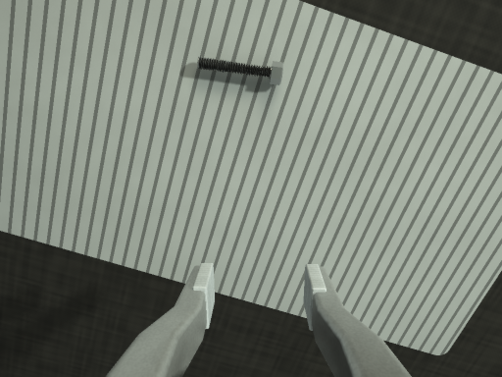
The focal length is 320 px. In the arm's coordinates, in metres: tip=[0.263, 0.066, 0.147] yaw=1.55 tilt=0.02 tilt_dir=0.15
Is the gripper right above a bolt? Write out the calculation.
Bolt: pixel (243, 69)
Going straight down, the gripper lands at: (258, 197)
Error right in the image ≈ -0.010 m
Error up in the image ≈ 0.093 m
Image right, in the arm's axes = (cos(yaw), sin(yaw)) = (cos(1.55), sin(1.55)) = (0.021, 1.000)
Image up, in the arm's axes = (-sin(yaw), cos(yaw)) = (-1.000, 0.021)
Move = error right · image right + error up · image up = -0.010 · (0.021, 1.000) + 0.093 · (-1.000, 0.021) = (-0.093, -0.008) m
Goal = tip + move = (0.263, 0.066) + (-0.093, -0.008) = (0.170, 0.058) m
Distance to move = √((-0.093)² + (-0.008)²) = 0.093 m
Lined up (within 0.02 m)? 0.093 ≥ 0.02, so no
